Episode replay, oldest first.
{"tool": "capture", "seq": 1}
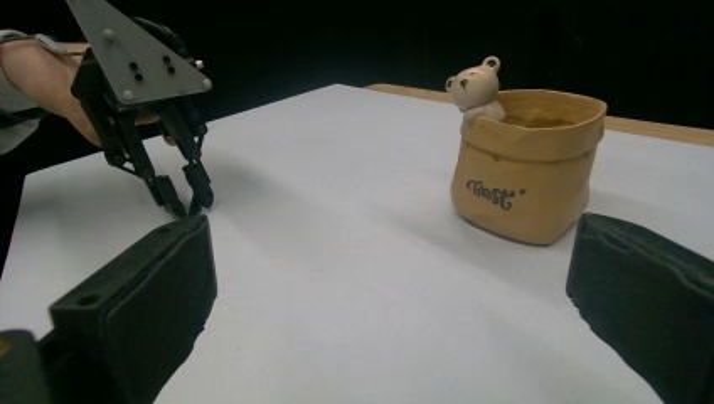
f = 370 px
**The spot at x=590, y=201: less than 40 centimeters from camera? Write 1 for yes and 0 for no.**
1

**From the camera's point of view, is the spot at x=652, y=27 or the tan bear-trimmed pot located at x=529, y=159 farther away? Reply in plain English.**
Of the tan bear-trimmed pot located at x=529, y=159 and the spot at x=652, y=27, the one sitting further away is the spot at x=652, y=27.

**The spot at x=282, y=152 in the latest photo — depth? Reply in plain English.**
The range from the camera to the spot at x=282, y=152 in the latest photo is 43.1 centimeters.

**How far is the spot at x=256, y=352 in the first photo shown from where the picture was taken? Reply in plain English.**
The spot at x=256, y=352 in the first photo shown has a depth from the camera of 18.5 centimeters.

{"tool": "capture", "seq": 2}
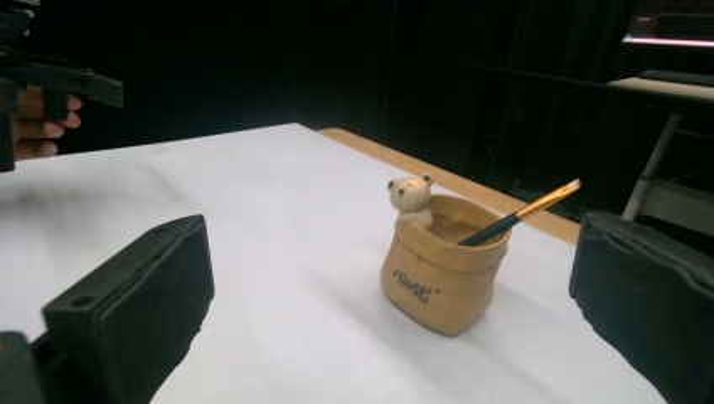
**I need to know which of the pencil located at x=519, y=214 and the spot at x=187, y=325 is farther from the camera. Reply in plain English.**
Between the spot at x=187, y=325 and the pencil located at x=519, y=214, the one that lies farther from the camera is the pencil located at x=519, y=214.

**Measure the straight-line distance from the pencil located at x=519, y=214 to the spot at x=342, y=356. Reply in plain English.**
The spot at x=342, y=356 lies at a distance from the pencil located at x=519, y=214 of about 14.9 centimeters.

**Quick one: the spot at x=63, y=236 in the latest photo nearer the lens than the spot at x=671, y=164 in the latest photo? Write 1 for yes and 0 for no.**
1

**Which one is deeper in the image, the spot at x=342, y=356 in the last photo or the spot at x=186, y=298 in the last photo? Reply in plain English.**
Checking the spot at x=186, y=298 in the last photo against the spot at x=342, y=356 in the last photo, the farther from the camera turns out to be the spot at x=342, y=356 in the last photo.

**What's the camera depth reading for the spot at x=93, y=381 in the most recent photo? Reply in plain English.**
Seen from the camera, the spot at x=93, y=381 in the most recent photo lies at a depth of 5.6 centimeters.

